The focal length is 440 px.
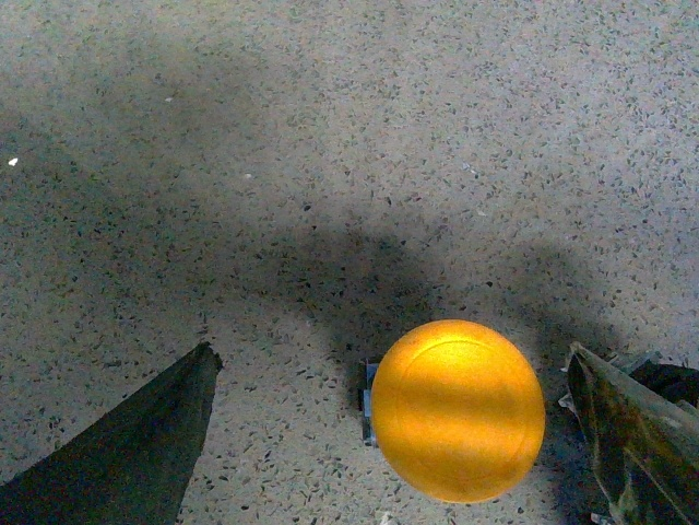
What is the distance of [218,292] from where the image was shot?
0.17m

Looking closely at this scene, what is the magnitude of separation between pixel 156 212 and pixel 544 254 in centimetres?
15.9

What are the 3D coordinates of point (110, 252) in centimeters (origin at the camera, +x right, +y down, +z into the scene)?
(-9.5, -0.7, 17.3)

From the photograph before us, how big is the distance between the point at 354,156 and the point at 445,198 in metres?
0.04

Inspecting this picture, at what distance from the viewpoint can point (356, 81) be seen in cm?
20.2

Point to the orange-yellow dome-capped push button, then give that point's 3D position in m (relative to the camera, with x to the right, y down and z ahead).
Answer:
(459, 410), at (0.021, 0.027, 0.084)

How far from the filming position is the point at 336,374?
16.0cm

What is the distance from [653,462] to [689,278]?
135mm

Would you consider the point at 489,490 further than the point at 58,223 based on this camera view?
No

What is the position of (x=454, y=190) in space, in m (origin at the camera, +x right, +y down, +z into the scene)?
(0.045, -0.033, 0.184)

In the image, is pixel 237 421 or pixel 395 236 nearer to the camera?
pixel 237 421

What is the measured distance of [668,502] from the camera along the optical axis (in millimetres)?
70

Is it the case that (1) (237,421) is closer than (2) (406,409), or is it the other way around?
(2) (406,409)

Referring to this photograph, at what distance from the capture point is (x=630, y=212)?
182 millimetres

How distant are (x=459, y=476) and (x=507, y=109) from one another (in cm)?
16.9

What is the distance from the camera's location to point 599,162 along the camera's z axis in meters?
0.19

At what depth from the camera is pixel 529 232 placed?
0.18 metres

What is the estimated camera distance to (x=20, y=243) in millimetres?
174
